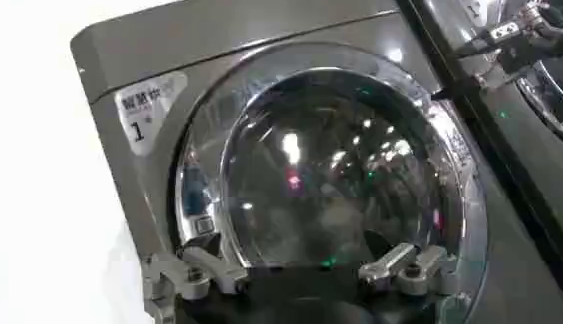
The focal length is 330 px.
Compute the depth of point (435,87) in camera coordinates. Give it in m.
I'd estimate 0.653 metres.
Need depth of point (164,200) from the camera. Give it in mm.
Estimated at 501 millimetres.
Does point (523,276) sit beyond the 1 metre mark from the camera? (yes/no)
No
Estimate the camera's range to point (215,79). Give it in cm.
Depth: 55.3 centimetres.
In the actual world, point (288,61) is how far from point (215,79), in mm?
I'd say 127 millimetres.
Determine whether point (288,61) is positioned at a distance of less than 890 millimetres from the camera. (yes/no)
Yes
